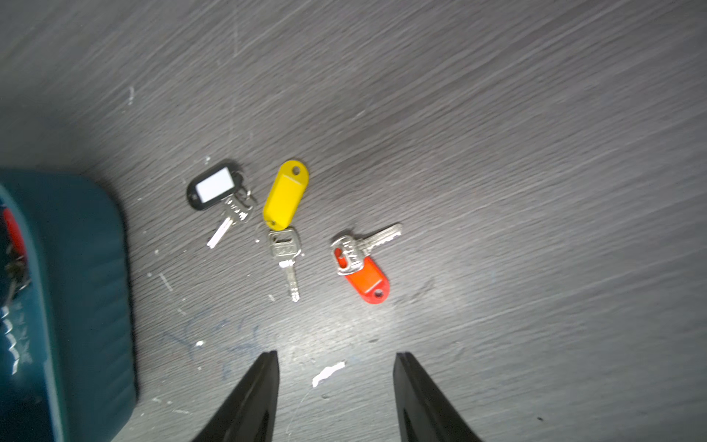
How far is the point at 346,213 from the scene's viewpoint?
17.5 cm

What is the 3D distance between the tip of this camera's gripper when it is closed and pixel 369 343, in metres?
0.102

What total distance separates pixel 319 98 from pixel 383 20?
57mm

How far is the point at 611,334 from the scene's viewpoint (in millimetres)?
159

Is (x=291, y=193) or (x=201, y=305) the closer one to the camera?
(x=291, y=193)

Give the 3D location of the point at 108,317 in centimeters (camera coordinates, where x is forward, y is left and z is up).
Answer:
(19.1, 18.2, -6.9)

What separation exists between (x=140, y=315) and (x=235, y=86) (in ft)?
0.668

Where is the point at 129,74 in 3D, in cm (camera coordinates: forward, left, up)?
(18.4, 16.0, 10.3)

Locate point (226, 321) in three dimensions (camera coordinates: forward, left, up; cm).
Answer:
(20.8, 9.8, -7.8)

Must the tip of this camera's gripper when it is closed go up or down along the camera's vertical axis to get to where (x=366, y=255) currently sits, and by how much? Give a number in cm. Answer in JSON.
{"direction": "up", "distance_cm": 2.8}

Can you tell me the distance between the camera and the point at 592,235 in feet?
0.498

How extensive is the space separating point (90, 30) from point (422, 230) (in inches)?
10.98

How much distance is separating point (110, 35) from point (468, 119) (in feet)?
0.851

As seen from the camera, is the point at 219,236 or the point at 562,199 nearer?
the point at 562,199

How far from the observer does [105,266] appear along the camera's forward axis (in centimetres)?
18.4

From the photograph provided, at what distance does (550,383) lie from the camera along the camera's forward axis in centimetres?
17.1

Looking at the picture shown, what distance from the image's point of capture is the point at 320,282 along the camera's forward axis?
188 millimetres

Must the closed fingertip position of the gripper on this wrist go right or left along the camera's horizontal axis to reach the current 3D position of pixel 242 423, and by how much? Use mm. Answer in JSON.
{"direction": "left", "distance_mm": 25}

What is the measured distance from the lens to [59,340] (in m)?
0.154

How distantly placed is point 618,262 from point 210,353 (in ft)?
0.996

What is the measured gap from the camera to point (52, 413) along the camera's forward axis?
0.156 m

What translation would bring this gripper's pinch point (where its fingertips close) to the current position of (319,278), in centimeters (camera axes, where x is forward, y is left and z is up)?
(9.2, 1.9, 1.1)

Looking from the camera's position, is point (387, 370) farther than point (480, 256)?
Yes

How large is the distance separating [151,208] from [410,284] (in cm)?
21.1

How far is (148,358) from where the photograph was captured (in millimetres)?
229
